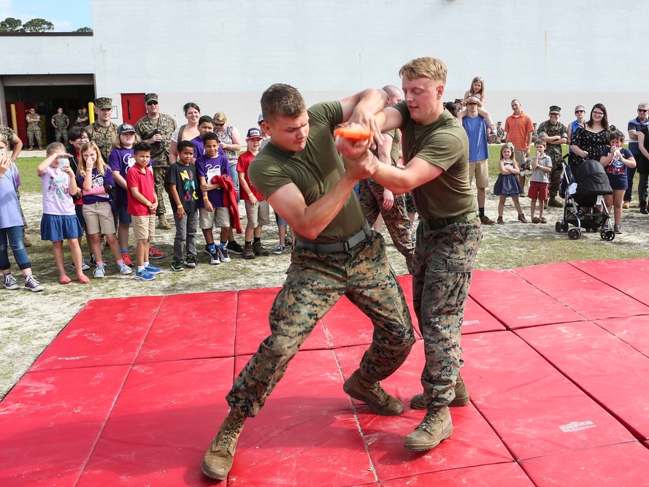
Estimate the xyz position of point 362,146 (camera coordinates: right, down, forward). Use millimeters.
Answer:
(154, -394, 2416)

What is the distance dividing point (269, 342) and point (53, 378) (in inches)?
82.8

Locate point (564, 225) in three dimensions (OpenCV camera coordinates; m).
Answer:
(3.41, -0.26, 8.50)

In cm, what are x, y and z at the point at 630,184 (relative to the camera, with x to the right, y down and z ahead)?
(557, -108, 1092)

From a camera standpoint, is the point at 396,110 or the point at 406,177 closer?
the point at 406,177

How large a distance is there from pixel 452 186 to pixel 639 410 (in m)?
1.72

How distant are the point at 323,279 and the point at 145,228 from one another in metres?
4.11

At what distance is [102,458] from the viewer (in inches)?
126

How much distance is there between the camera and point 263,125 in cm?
294

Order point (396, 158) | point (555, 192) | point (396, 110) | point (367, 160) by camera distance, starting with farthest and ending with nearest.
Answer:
1. point (555, 192)
2. point (396, 158)
3. point (396, 110)
4. point (367, 160)

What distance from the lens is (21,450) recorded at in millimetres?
3312

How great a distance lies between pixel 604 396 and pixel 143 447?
2.72 meters

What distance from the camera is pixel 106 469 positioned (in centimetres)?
309

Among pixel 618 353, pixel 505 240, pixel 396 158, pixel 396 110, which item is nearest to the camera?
pixel 396 110

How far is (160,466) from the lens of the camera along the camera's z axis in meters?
3.11

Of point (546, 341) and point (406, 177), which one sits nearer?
point (406, 177)

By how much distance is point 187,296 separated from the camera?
590 cm

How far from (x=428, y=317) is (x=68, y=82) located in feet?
83.3

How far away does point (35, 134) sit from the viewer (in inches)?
1009

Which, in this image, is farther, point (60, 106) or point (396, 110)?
point (60, 106)

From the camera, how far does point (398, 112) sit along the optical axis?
3.24m

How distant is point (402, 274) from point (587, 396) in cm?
310

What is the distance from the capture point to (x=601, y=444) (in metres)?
3.15
